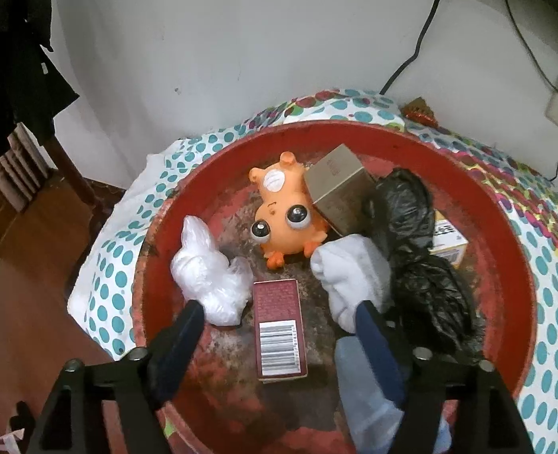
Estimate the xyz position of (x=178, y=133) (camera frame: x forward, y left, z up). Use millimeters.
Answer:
(608, 278, 262)

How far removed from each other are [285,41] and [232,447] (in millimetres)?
501

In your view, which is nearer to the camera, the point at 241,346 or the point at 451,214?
the point at 241,346

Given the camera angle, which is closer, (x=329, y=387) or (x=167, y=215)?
(x=329, y=387)

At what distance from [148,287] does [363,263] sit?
0.462ft

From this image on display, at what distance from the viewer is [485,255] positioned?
0.180 meters

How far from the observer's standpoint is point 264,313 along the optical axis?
14.2 centimetres

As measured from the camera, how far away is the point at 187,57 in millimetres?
408

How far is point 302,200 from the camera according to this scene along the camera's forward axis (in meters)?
0.172

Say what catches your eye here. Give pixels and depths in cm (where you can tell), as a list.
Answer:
- tub (512, 287)
- box (279, 329): 13.5 cm

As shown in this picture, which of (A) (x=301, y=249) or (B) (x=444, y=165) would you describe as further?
(B) (x=444, y=165)

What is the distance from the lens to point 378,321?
8.7 cm

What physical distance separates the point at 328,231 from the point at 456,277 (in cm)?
10.1

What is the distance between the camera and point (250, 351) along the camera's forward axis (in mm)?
153

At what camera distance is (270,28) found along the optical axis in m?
0.316

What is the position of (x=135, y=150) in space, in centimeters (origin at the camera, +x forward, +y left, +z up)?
(75.2, 51.5, 28.1)

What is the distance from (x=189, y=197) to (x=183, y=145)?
1.442 feet

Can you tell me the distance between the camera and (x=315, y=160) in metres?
0.266
